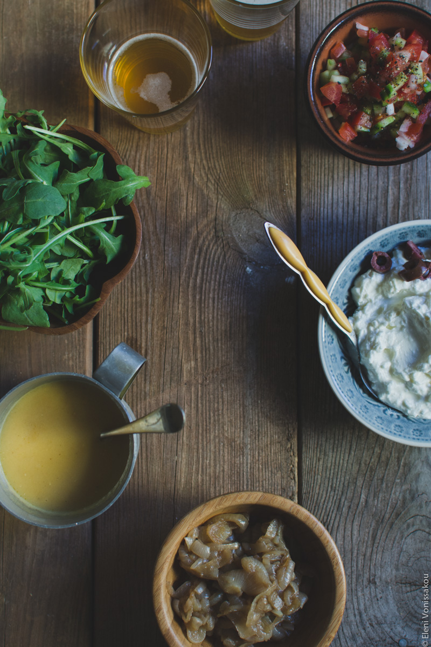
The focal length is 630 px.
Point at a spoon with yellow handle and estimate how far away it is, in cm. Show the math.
Position in the image: (317, 291)
Endpoints: (270, 222), (380, 401)
Size in the image = √((380 − 270)² + (401 − 222)²) = 210 px
Physical size ≈ 13.8 cm
Depth = focal length × physical size ÷ size in the image = 630 × 13.8 ÷ 210 = 41.4 cm
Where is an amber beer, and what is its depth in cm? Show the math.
Position in the image: (152, 74)
Endpoints: (109, 87), (194, 61)
Size in the image = √((194 − 109)² + (87 − 61)²) = 89 px
Physical size ≈ 6.5 cm
Depth = focal length × physical size ÷ size in the image = 630 × 6.5 ÷ 89 = 46.0 cm
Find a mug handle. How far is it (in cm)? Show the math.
Position in the image: (119, 369)
Endpoints: (106, 388), (133, 350)
Size in the image = √((133 − 106)² + (388 − 350)²) = 47 px
Physical size ≈ 3.1 cm
Depth = focal length × physical size ÷ size in the image = 630 × 3.1 ÷ 47 = 41.6 cm
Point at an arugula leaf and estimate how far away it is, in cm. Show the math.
Position in the image: (114, 188)
Endpoints: (84, 201), (146, 177)
Size in the image = √((146 − 84)² + (201 − 177)²) = 66 px
Physical size ≈ 4.3 cm
Depth = focal length × physical size ÷ size in the image = 630 × 4.3 ÷ 66 = 41.0 cm
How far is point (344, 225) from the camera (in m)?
0.47
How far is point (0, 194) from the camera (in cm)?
40.3
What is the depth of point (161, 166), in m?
0.47
